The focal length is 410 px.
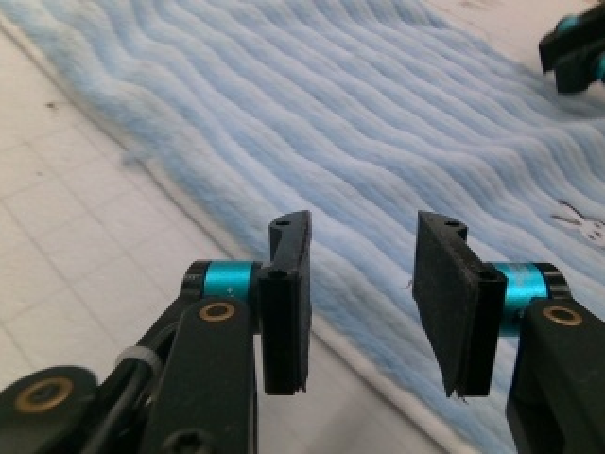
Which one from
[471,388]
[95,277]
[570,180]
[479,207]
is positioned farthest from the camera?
[570,180]

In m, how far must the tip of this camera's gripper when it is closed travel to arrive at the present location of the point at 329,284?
0.041

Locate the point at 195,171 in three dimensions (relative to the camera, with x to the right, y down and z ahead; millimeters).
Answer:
(-45, -24, 176)

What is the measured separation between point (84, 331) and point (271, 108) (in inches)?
5.35

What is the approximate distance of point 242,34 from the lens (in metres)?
0.258

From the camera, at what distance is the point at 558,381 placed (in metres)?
0.056

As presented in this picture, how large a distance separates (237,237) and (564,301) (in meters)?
0.113

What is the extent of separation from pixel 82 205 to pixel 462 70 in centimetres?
24.2

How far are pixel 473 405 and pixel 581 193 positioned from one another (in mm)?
143

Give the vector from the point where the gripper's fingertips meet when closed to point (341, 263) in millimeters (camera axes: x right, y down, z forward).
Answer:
(0, 7, 44)

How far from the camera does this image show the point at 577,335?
6.1 cm

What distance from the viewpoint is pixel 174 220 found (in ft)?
0.520

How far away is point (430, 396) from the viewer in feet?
0.425

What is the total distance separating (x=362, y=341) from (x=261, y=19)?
0.748 feet

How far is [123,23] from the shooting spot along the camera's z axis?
24.4 centimetres

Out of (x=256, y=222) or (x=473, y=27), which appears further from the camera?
(x=473, y=27)

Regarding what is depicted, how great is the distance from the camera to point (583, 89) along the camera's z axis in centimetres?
24.0

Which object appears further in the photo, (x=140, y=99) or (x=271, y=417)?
(x=140, y=99)

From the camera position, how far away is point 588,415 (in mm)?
47

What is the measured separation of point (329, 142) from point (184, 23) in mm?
131

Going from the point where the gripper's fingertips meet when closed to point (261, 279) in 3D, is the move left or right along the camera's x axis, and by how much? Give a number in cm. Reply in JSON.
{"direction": "left", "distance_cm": 2.3}

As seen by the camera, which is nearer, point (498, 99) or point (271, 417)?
point (271, 417)

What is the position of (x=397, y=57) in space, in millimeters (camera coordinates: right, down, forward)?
(64, -113, 270)

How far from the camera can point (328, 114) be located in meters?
0.218

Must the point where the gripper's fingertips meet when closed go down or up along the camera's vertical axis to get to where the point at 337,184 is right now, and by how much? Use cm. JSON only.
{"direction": "up", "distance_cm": 2.7}

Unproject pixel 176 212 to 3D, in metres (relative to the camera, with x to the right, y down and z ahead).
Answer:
(-0.048, -0.005, 0.161)

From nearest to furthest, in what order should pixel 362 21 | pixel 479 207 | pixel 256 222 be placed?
pixel 256 222, pixel 479 207, pixel 362 21
